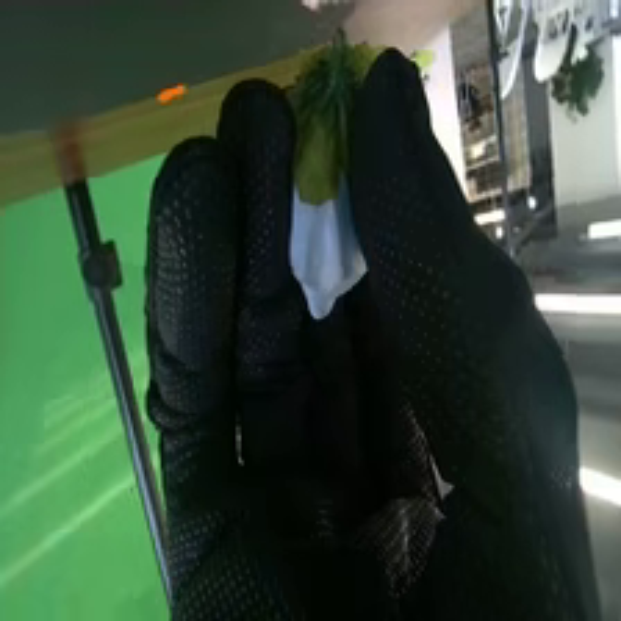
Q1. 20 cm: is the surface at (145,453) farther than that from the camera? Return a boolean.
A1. true

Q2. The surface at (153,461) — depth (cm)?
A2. about 38.6 cm

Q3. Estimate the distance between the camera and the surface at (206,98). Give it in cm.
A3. about 31.1 cm

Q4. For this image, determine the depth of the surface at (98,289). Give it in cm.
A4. about 34.5 cm

